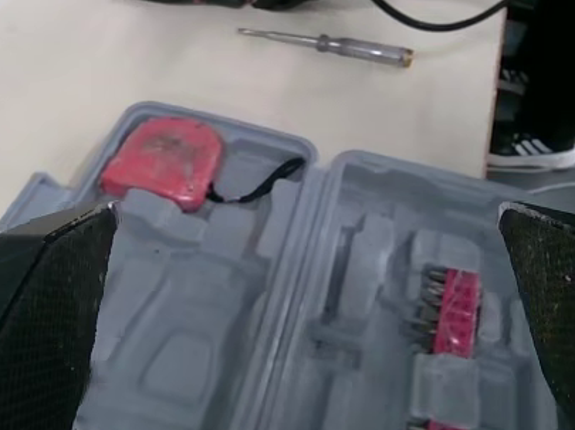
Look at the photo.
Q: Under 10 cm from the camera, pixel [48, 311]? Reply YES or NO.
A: YES.
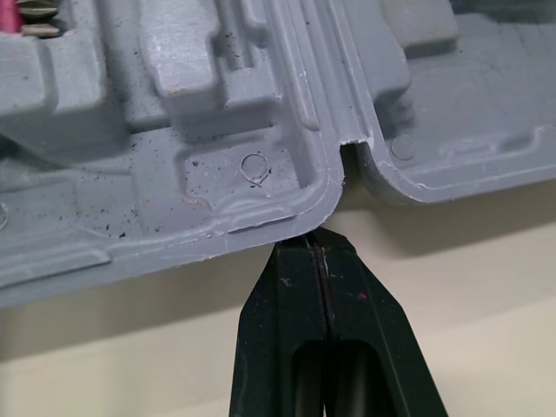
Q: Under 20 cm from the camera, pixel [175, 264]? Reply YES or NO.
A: YES.
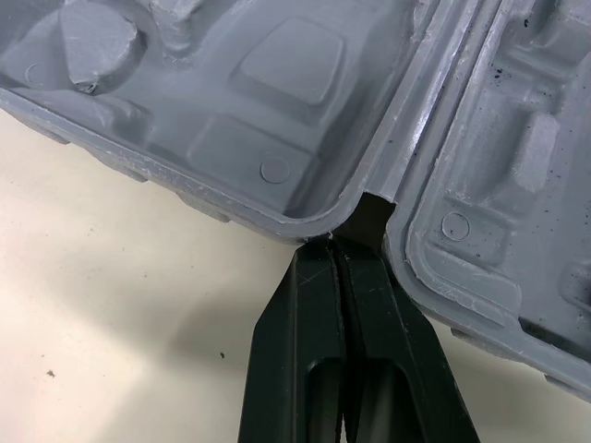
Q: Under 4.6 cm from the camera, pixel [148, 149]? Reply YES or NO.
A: NO.
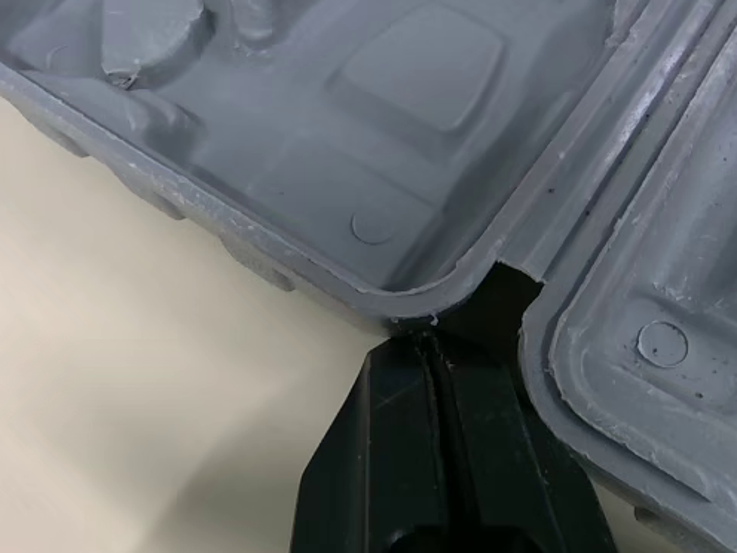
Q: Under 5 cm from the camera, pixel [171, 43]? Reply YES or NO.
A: NO.
